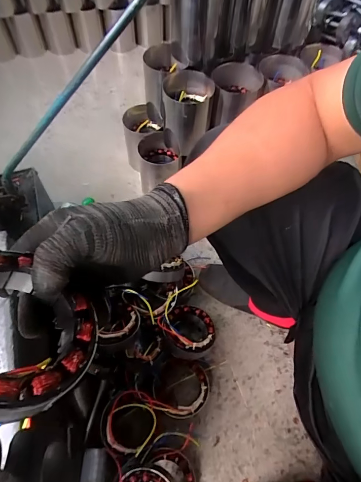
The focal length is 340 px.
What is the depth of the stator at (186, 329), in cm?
73.2
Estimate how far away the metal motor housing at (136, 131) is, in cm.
101.9
